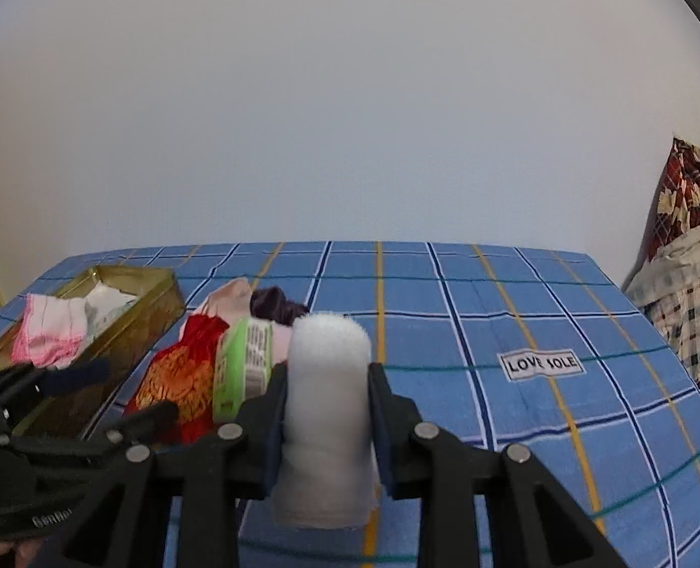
**Question:** What's the distance from my viewpoint to point <463, 209>?
**Answer:** Its depth is about 492 millimeters.

**Question:** Does the photo show a blue checked cloth?
**Answer:** Yes.

**Question:** Any white foam sponge in view?
**Answer:** Yes.

**Question:** Calculate the distance from point <241, 176> to point <245, 196>.
**Answer:** Around 37 millimeters, point to point.

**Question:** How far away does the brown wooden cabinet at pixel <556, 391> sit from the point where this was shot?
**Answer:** I don't see a brown wooden cabinet.

